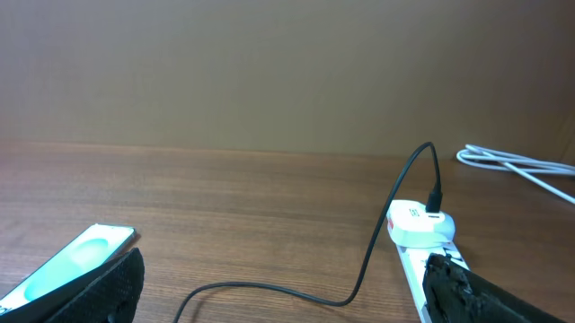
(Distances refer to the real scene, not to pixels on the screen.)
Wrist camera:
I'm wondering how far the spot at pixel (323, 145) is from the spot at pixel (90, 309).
58.6 cm

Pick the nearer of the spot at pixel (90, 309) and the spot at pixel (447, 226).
The spot at pixel (90, 309)

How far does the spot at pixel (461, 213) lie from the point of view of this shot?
44.6 cm

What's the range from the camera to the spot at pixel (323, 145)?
63.6 cm

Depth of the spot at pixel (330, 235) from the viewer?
39.4 cm

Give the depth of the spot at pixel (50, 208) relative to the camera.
44.2 cm

